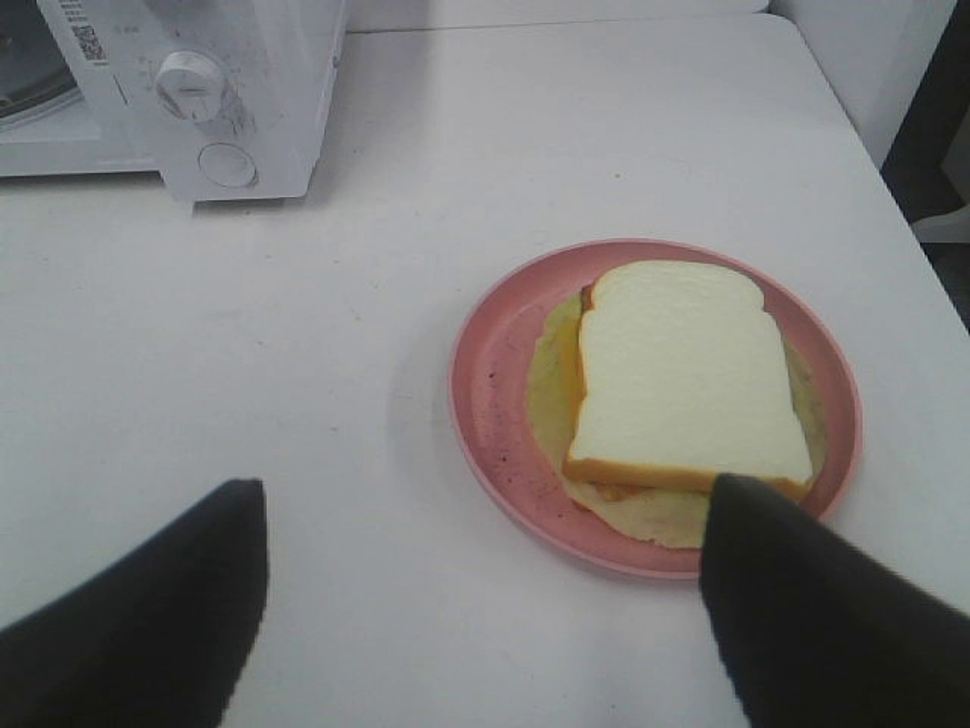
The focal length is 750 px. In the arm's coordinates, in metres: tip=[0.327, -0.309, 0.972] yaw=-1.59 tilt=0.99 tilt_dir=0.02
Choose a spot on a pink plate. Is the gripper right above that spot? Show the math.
Pink plate: at (491, 393)
Spot straight below the gripper: below the image
Error right in the image: about -0.001 m
Error up in the image: about 0.173 m
Image right, in the arm's axes = (cos(yaw), sin(yaw)) = (cos(-1.59), sin(-1.59)) = (-0.019, -1.000)
Image up, in the arm's axes = (-sin(yaw), cos(yaw)) = (1.000, -0.019)
Move = error right * image right + error up * image up = -0.001 * (-0.019, -1.000) + 0.173 * (1.000, -0.019) = (0.173, -0.002) m
Goal = tip + move = (0.327, -0.309) + (0.173, -0.002) = (0.500, -0.311) m
Length of the move = sqrt(0.173^2 + (-0.002)^2) = 0.173 m
Lined up (within 0.02 m)? 0.173 >= 0.02, so no
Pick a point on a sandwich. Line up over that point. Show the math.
Sandwich: at (691, 382)
Spot straight below the gripper: below the image
Error right in the image: about 0.095 m
Error up in the image: about 0.148 m
Image right, in the arm's axes = (cos(yaw), sin(yaw)) = (cos(-1.59), sin(-1.59)) = (-0.019, -1.000)
Image up, in the arm's axes = (-sin(yaw), cos(yaw)) = (1.000, -0.019)
Move = error right * image right + error up * image up = 0.095 * (-0.019, -1.000) + 0.148 * (1.000, -0.019) = (0.146, -0.098) m
Goal = tip + move = (0.327, -0.309) + (0.146, -0.098) = (0.473, -0.407) m
Length of the move = sqrt(0.146^2 + (-0.098)^2) = 0.176 m
Lined up before the move (within 0.02 m)? 0.176 >= 0.02, so no
